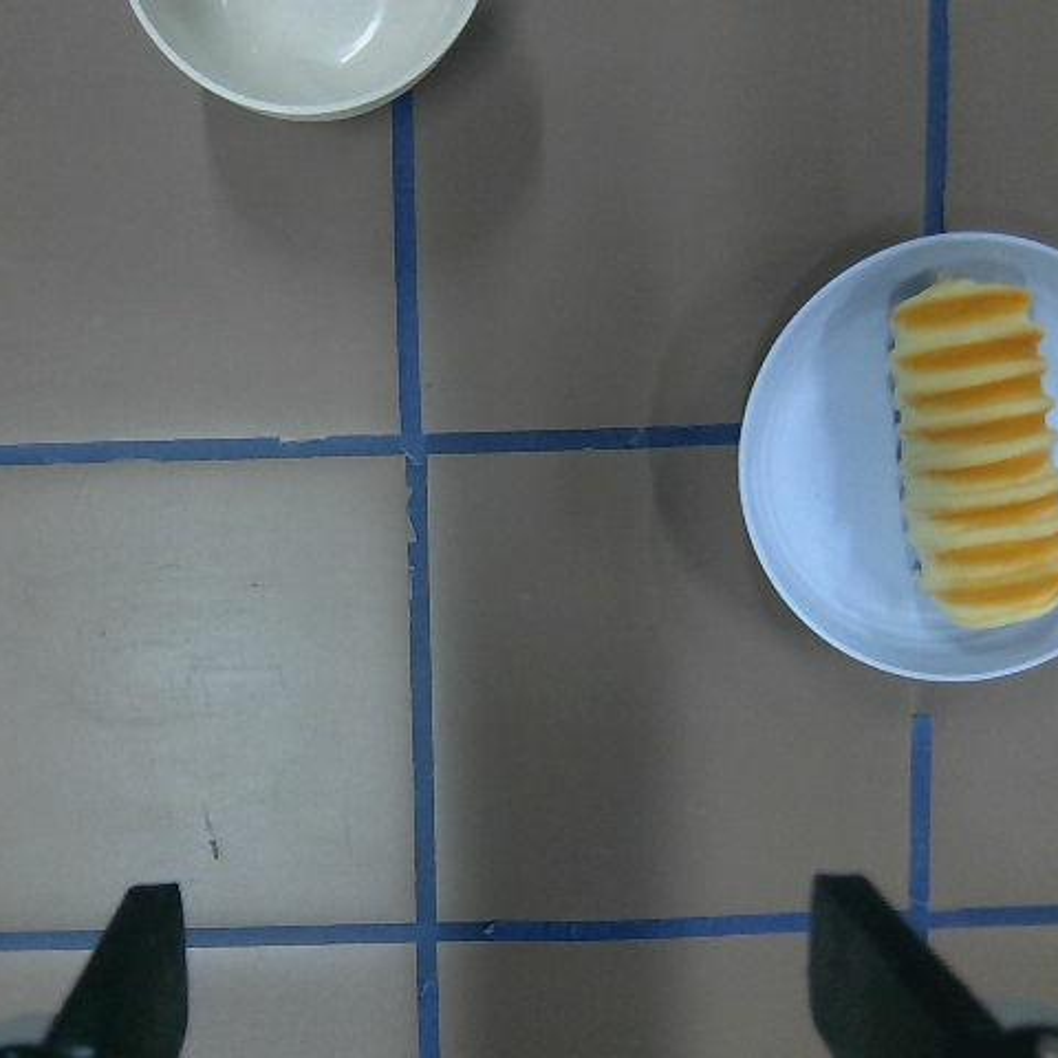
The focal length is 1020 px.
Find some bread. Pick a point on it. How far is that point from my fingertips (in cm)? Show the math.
Where the fingertips would meet: at (490, 899), depth ~ 16.0 cm
Bread: at (981, 479), depth ~ 43.8 cm
Forward = object depth - fingertip depth = 43.8 - 16.0 = 27.8 cm
Right of the fingertips ~ 23.2 cm
Down from the fingertips ~ -8.1 cm
Straight-line distance = sqrt(forward**2 + right**2 + down**2) = sqrt(27.8**2 + 23.2**2 + (-8.1)**2) = 37.1 cm
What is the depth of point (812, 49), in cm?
46.3
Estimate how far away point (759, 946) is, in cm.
50.3
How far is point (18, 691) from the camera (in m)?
0.494
